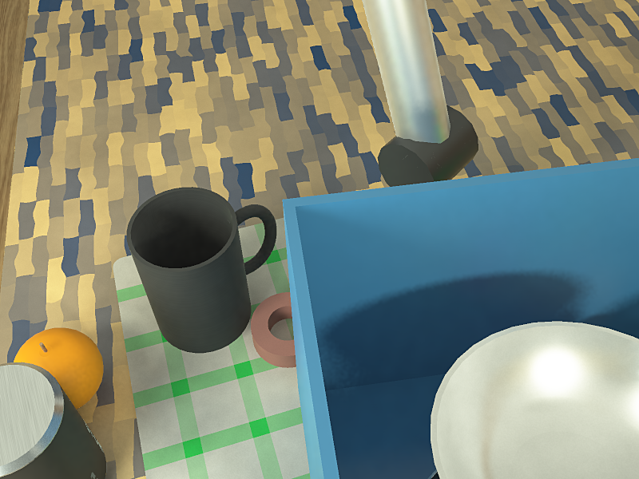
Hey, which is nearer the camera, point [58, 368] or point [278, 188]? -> Point [58, 368].
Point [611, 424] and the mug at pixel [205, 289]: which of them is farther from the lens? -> The mug at pixel [205, 289].
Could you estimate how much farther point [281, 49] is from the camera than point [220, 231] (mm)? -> 262mm.
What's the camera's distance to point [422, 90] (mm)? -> 483mm.
